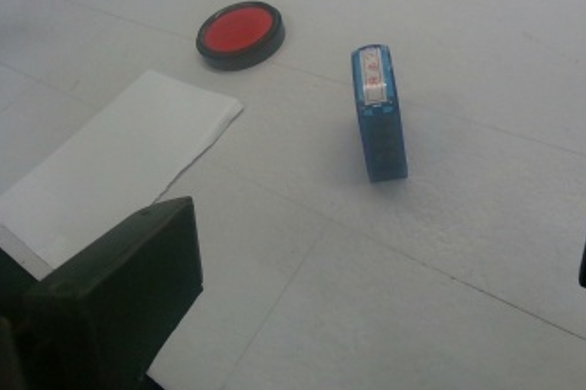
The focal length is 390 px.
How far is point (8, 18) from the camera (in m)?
0.40
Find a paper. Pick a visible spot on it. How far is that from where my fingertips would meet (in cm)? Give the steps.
Where the fingertips would meet: pixel (384, 209), depth ~ 11.2 cm
Paper: pixel (104, 177), depth ~ 25.5 cm
Ahead = object depth - fingertip depth = 25.5 - 11.2 = 14.3 cm
Right of the fingertips ~ -17.4 cm
Down from the fingertips ~ -1.3 cm
Total distance = sqrt(ahead**2 + right**2 + down**2) = sqrt(14.3**2 + (-17.4)**2 + (-1.3)**2) = 22.6 cm
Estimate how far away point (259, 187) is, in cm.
22.8
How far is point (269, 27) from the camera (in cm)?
29.2
